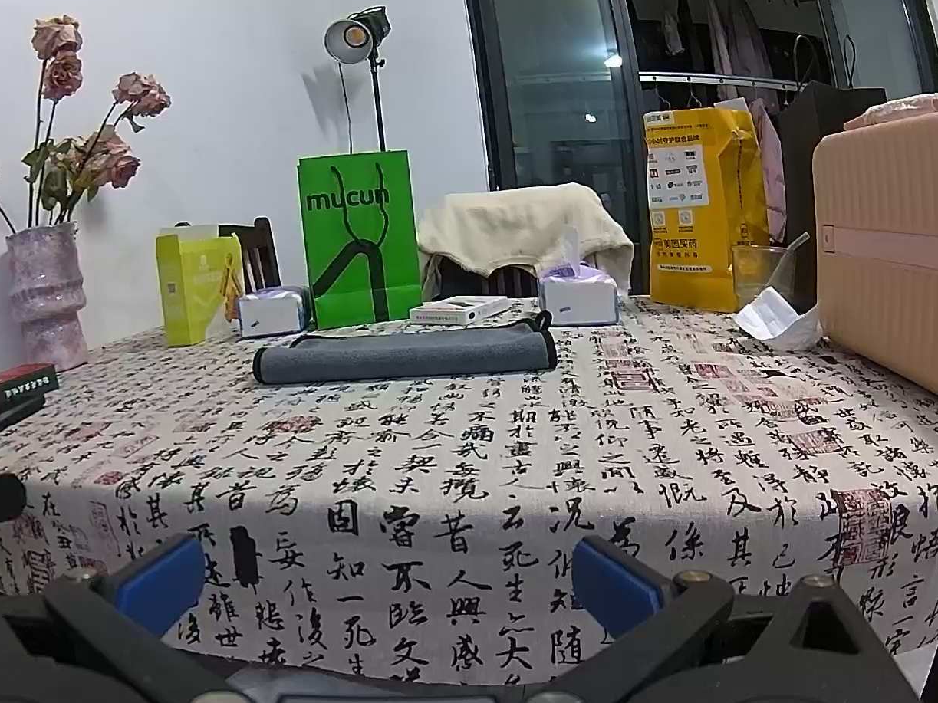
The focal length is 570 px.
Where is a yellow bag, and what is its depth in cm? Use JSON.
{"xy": [705, 176], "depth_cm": 68.8}
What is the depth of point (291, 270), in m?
1.802
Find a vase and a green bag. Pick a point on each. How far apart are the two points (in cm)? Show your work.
Vase: pixel (45, 276), depth ~ 75.4 cm
Green bag: pixel (357, 207), depth ~ 82.8 cm
Offset across the image ~ 49.6 cm
Depth offset = 82.8 - 75.4 = 7.4 cm
Distance = sqrt(offset across the image**2 + depth offset**2) = sqrt(49.6**2 + 7.4**2) = 50.1 cm
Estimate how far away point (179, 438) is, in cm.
42.5
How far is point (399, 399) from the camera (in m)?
0.467
